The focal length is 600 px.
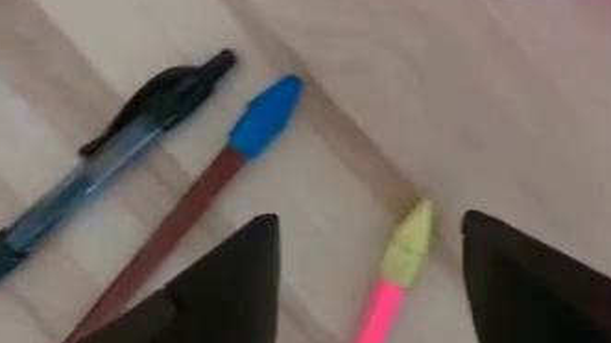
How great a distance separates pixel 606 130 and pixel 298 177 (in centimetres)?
8.1

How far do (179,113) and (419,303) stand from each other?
84 mm

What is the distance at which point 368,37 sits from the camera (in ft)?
0.51

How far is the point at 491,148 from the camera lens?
156mm

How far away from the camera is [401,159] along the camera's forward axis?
0.523 feet

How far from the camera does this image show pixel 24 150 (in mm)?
174

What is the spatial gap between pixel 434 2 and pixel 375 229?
62 mm

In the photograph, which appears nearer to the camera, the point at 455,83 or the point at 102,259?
the point at 455,83

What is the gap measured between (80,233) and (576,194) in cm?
13.9

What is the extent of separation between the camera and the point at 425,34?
15.2 cm

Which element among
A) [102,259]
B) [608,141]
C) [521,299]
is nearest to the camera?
[521,299]

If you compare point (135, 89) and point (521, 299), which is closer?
point (521, 299)

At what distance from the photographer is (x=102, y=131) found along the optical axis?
0.17m

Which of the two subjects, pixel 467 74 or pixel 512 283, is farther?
pixel 467 74

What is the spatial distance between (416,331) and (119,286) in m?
0.09

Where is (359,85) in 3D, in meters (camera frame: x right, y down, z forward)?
(0.014, -0.023, 0.157)

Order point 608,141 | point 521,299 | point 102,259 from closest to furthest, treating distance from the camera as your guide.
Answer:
point 521,299, point 608,141, point 102,259

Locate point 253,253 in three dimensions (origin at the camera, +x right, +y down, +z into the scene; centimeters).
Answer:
(-0.7, 1.2, 8.7)

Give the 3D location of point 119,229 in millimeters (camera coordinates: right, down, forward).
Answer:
(-54, 17, 175)

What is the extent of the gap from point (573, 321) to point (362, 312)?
4.10 inches

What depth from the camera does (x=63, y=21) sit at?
0.16 m

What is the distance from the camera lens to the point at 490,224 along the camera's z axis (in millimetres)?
100

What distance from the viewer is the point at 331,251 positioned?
0.17 metres
